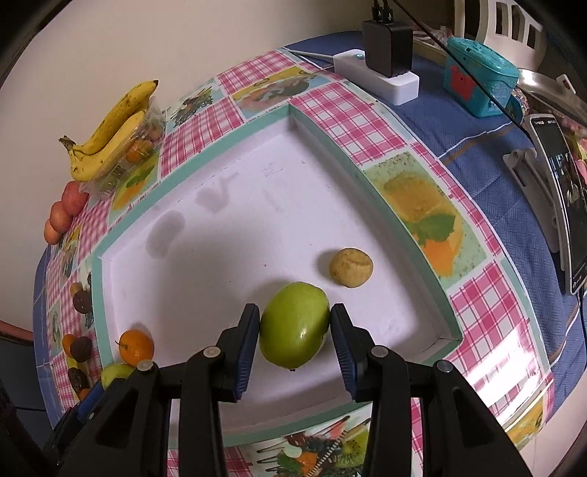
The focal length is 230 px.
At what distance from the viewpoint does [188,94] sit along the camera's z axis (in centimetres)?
32.4

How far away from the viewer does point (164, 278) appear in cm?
18.7

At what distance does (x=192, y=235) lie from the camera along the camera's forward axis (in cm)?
19.2

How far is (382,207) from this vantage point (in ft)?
0.430

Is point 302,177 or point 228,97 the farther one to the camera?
point 228,97

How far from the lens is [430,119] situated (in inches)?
6.70

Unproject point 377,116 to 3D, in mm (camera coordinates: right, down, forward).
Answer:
(84, -134, 182)

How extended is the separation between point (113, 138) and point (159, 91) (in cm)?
15.9

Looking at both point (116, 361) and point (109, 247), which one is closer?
point (116, 361)

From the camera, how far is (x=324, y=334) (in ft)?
0.385

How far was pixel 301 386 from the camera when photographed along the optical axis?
0.431 feet

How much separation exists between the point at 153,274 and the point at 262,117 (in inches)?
7.23

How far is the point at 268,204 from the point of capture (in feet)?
0.589

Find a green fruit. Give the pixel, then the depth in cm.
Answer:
(294, 329), 10.8 cm

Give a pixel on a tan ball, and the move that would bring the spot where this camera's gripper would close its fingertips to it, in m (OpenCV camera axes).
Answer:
(351,267), offset (0.033, -0.028, -0.003)

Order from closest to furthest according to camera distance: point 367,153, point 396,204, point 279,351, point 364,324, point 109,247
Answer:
point 279,351, point 364,324, point 396,204, point 367,153, point 109,247

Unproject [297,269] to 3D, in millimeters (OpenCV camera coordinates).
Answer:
(4, 12, 157)

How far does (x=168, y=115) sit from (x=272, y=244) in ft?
1.193

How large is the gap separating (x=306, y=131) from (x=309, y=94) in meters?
0.077
